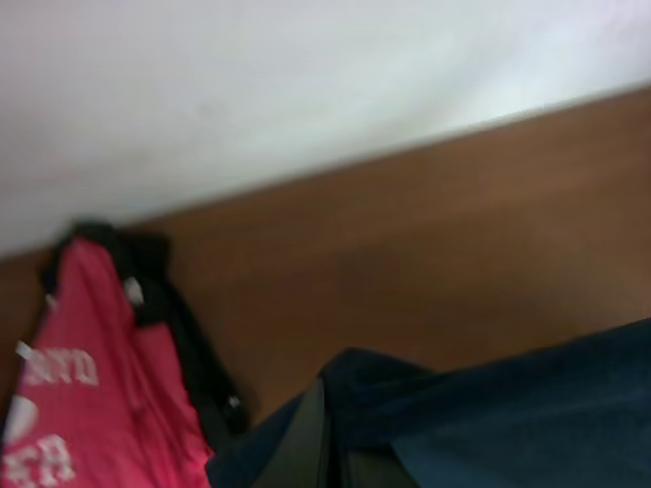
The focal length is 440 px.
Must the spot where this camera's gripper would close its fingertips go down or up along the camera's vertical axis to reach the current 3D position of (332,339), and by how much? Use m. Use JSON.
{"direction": "down", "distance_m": 0.092}

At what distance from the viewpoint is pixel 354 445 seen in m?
0.065

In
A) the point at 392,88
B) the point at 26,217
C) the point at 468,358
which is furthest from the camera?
the point at 26,217

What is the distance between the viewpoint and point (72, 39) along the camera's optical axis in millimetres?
451

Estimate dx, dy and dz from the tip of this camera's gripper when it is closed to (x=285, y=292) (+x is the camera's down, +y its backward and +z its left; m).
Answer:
(0.034, -0.528, 0.058)

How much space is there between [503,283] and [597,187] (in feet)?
0.712

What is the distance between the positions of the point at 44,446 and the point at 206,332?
22.3cm

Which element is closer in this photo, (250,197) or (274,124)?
(274,124)

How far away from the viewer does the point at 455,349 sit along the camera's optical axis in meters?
0.555

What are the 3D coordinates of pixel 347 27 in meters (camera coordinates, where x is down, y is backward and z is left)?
(-0.250, -0.507, -0.026)

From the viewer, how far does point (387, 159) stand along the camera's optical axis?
70.7 cm

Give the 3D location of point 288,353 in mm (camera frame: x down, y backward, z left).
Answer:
(144, -582, 49)

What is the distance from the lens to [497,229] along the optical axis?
62.5 cm

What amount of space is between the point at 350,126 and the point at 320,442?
2.017ft

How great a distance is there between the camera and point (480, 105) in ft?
2.188

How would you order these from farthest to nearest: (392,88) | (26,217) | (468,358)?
(26,217)
(392,88)
(468,358)

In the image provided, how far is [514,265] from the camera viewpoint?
597mm

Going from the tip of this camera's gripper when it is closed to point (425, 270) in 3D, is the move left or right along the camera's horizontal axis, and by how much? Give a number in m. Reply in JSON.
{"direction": "right", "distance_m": 0.137}

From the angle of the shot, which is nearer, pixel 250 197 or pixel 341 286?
pixel 341 286

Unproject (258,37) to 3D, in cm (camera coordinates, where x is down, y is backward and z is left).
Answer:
(-23.1, -49.3, 7.5)

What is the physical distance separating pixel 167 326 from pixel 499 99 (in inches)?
23.04

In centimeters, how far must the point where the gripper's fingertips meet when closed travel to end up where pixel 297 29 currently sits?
48.5

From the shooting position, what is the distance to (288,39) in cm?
50.3

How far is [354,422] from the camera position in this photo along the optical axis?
7.2 cm

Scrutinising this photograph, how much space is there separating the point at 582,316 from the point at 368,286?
0.279m

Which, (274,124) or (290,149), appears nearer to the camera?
(274,124)

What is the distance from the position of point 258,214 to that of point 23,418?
39.7 cm
